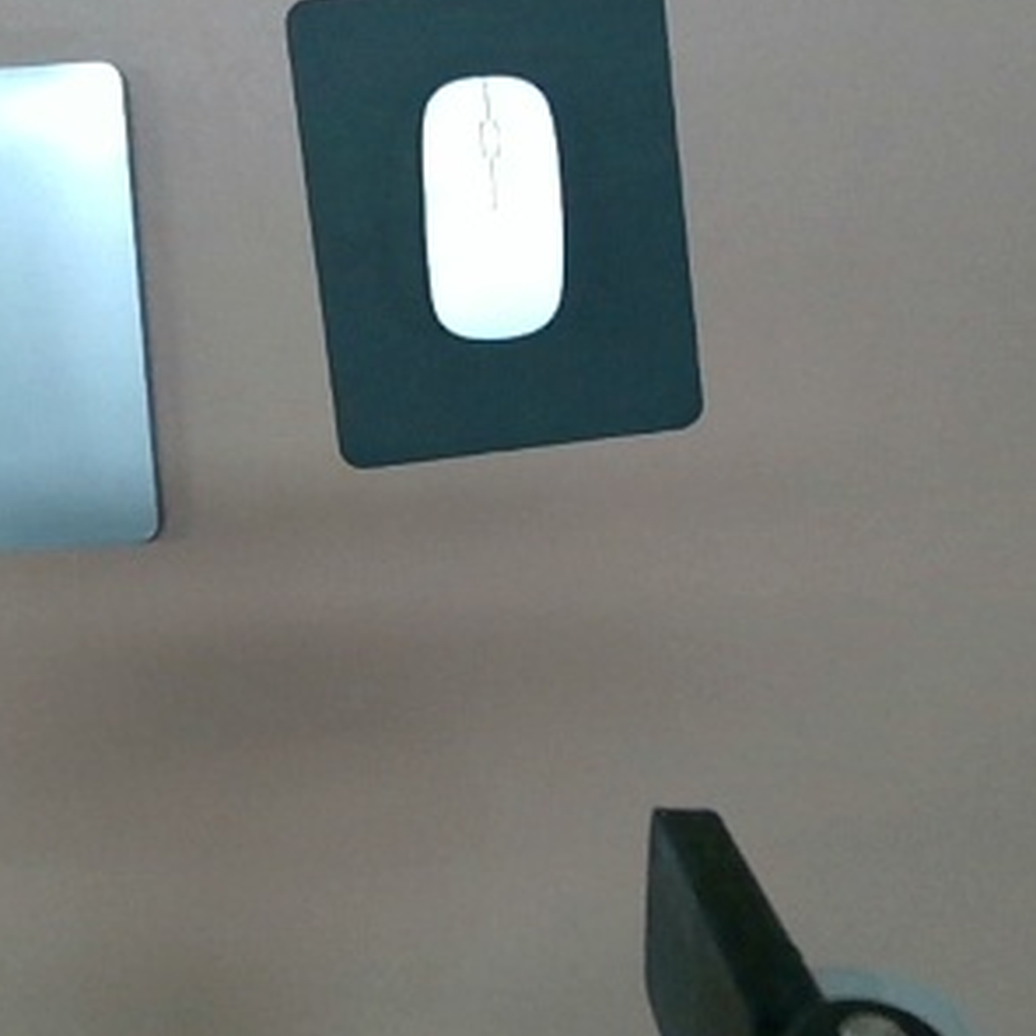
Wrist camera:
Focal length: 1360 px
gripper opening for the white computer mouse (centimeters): 6.0
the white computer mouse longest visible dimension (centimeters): 11.5
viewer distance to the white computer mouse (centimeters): 59.5
